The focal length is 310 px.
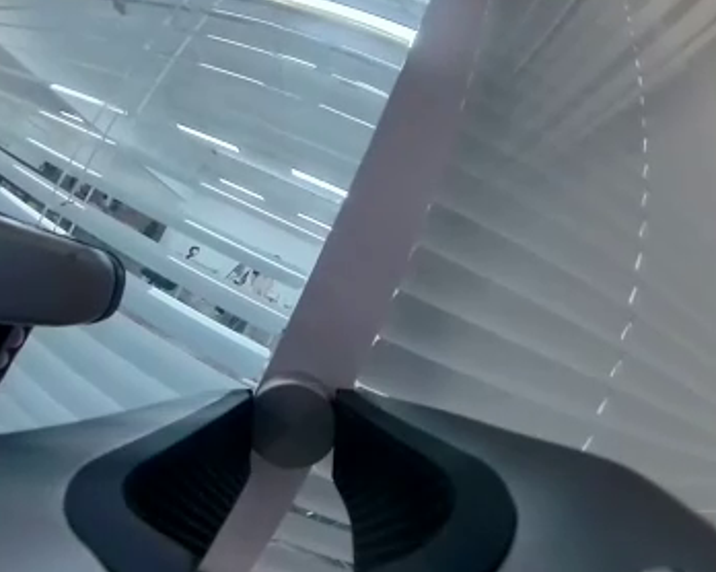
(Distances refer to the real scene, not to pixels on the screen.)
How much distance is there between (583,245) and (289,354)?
186 mm

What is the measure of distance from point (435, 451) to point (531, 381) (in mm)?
131

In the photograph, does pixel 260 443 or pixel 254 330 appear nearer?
pixel 260 443

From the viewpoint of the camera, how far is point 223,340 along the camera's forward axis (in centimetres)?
15.0

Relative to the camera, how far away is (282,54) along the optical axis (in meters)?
0.159

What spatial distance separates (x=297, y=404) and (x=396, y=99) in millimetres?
125

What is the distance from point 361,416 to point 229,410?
4.0cm

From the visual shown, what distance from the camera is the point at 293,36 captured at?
0.160 metres

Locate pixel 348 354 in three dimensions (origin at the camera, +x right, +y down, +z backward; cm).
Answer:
(-0.3, 2.7, -12.2)

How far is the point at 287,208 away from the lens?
0.159m

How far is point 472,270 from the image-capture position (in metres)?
0.163

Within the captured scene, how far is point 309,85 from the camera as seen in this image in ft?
0.528

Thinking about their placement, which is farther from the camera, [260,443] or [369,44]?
[369,44]

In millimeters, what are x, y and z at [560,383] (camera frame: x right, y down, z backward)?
(122, 60, -177)

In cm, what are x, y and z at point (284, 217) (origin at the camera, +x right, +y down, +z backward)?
(-3.8, -3.7, -15.9)

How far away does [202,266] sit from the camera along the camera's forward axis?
148mm

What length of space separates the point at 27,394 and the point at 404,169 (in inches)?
10.14

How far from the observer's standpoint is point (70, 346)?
0.437 feet

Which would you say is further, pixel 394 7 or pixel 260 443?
pixel 394 7

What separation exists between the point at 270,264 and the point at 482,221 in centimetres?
11.4

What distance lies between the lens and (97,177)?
13.9 cm
